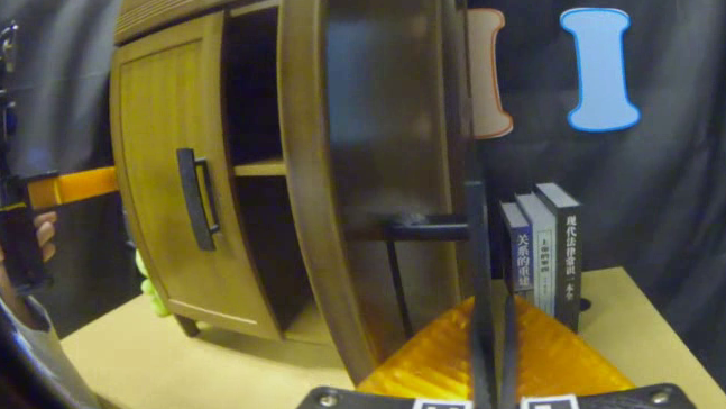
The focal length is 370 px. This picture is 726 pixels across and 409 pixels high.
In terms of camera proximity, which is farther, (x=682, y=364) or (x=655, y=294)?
(x=655, y=294)

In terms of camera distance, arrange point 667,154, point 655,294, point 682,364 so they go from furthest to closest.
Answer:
point 655,294 → point 667,154 → point 682,364

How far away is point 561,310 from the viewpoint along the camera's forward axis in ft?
1.672

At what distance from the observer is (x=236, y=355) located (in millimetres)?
616

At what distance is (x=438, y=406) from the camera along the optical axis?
0.072 metres

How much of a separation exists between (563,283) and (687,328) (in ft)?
2.168

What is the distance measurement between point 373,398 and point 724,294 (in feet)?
3.545

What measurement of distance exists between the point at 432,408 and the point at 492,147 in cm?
71.0

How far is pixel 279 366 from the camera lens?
57.4cm

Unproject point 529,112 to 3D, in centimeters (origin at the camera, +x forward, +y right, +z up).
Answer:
(65.4, 33.5, 21.2)

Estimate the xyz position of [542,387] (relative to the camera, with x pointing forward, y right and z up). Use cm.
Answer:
(7.4, 4.0, -5.6)

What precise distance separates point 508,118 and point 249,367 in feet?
2.495

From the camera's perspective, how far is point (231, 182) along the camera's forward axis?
1.468 feet

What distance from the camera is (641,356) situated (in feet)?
1.246

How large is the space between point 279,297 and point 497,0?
75.3 centimetres

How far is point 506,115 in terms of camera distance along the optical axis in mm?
671

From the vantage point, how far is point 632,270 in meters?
0.667

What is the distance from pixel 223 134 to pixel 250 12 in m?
0.167

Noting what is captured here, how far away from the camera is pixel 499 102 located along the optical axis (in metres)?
0.665

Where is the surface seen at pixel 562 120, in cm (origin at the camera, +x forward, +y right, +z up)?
(63.3, 40.5, 19.3)

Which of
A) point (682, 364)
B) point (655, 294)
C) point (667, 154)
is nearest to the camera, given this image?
point (682, 364)

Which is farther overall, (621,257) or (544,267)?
(621,257)
